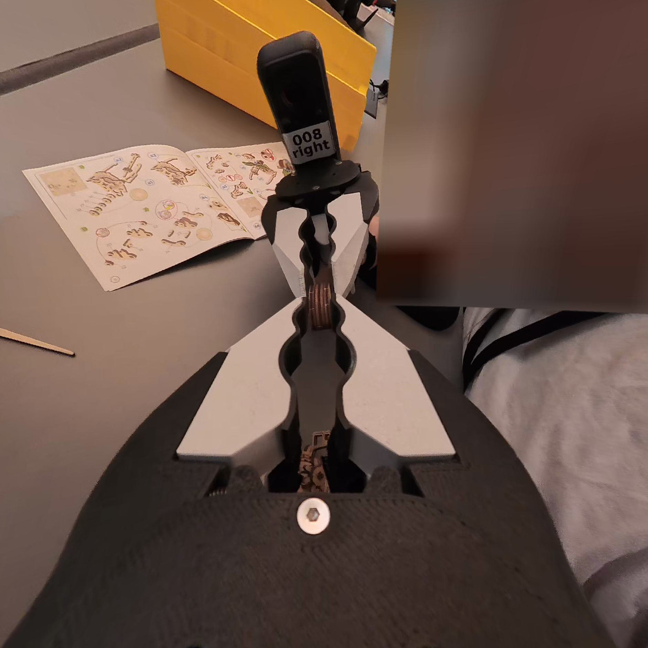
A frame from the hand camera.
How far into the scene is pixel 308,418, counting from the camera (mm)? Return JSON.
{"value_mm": 250}

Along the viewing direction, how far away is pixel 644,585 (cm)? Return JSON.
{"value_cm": 19.3}

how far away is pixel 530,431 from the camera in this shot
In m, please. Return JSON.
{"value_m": 0.273}

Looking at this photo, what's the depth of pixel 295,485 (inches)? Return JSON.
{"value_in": 8.6}

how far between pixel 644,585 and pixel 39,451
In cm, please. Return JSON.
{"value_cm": 41.1}

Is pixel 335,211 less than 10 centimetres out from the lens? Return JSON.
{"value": false}

